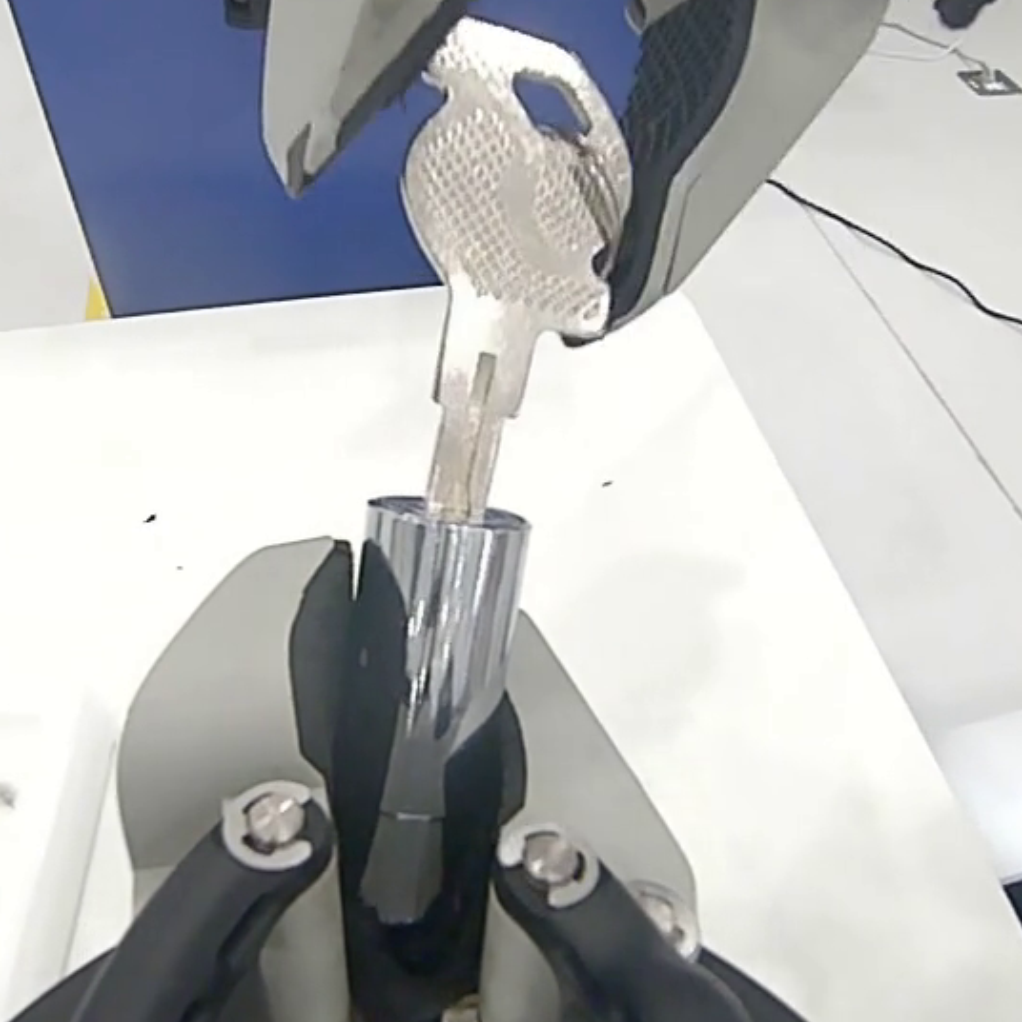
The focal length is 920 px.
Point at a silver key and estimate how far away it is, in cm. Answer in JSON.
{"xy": [513, 210], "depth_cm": 9.6}
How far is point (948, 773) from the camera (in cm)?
69.4
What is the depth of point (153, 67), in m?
0.566
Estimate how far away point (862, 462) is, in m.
1.381
